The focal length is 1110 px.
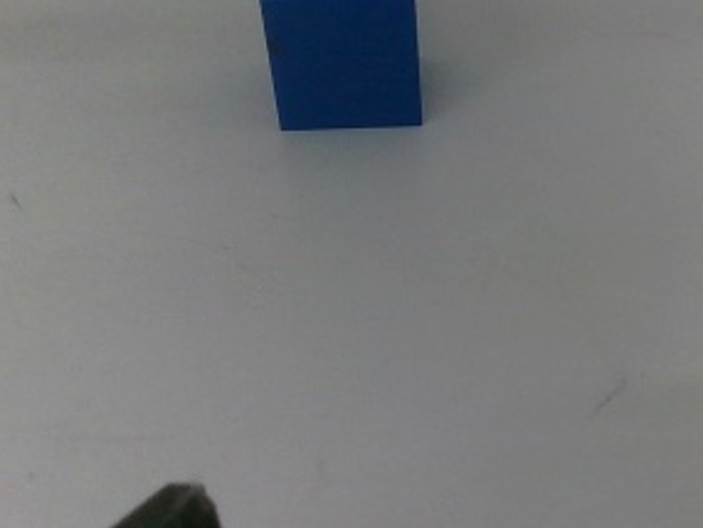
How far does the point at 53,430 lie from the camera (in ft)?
0.97

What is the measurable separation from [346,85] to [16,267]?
0.402 ft

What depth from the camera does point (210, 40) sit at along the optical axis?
1.497 feet

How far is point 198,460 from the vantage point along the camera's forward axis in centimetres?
28.2

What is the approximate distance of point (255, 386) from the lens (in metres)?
0.30

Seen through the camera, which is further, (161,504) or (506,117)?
(506,117)

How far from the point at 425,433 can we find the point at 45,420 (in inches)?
3.84

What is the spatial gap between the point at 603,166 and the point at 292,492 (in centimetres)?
16.4

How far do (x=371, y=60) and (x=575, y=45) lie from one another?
10.0 centimetres

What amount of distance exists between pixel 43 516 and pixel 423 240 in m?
0.14

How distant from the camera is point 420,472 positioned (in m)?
0.27

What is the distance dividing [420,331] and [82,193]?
13.1 cm

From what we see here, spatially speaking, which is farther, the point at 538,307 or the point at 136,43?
the point at 136,43

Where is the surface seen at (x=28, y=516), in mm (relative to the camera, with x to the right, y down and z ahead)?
(-75, 59, 273)

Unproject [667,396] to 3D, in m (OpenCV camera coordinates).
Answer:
(0.082, 0.035, 0.285)

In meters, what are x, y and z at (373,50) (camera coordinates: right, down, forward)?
(0.008, -0.072, 0.379)

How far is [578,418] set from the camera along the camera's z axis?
0.926 ft

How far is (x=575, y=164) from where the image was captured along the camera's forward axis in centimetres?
37.2

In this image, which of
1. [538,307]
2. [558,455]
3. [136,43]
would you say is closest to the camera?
[558,455]

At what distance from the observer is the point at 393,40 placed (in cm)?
37.6

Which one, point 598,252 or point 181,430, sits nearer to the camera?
point 181,430

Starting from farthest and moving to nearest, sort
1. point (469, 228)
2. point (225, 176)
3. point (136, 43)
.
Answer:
point (136, 43) > point (225, 176) > point (469, 228)

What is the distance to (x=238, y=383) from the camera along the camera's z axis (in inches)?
11.92
